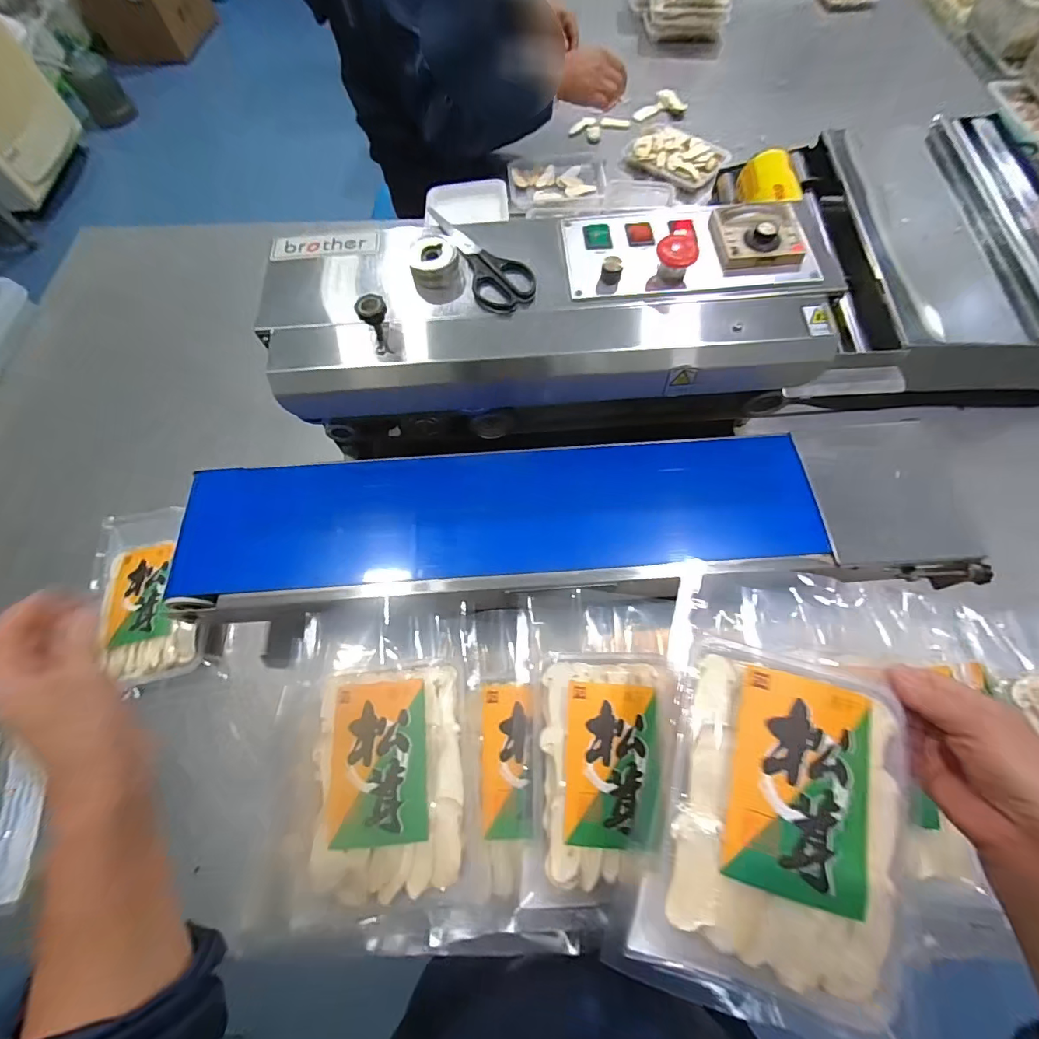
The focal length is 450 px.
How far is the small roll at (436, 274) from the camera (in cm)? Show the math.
Endpoints: (435, 235), (435, 304)
Physical size ≈ 6.7 cm
Size in the image = 304 − 235 = 69 px
Depth = focal length × physical size ÷ size in the image = 450 × 6.7 ÷ 69 = 43.7 cm
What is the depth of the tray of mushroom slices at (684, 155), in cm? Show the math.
Endpoints: (633, 140), (717, 175)
Physical size ≈ 17.7 cm
Size in the image = √((717 − 633)² + (175 − 140)²) = 91 px
Depth = focal length × physical size ÷ size in the image = 450 × 17.7 ÷ 91 = 87.5 cm
